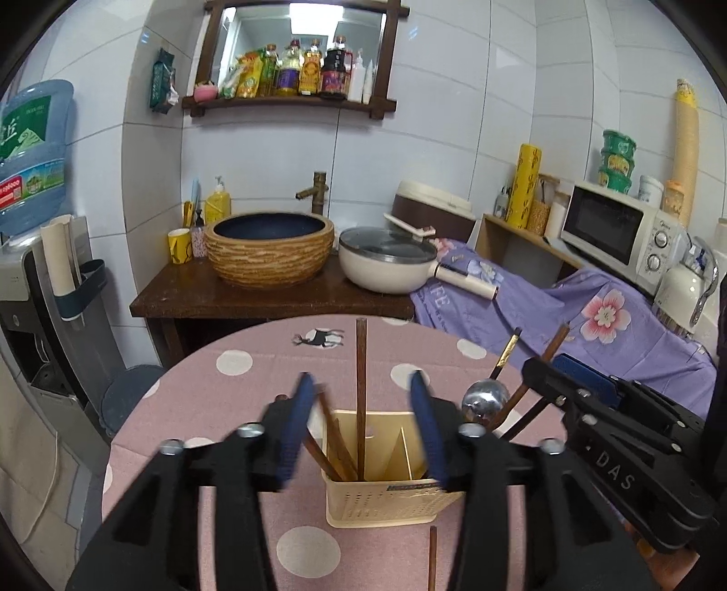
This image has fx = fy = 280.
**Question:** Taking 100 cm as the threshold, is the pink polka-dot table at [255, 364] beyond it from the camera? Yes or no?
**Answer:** No.

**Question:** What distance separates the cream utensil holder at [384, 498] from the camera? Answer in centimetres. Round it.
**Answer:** 19 cm.

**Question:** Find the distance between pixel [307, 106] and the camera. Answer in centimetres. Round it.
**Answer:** 80 cm.

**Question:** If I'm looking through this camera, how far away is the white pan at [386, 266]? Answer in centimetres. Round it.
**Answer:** 68 cm.

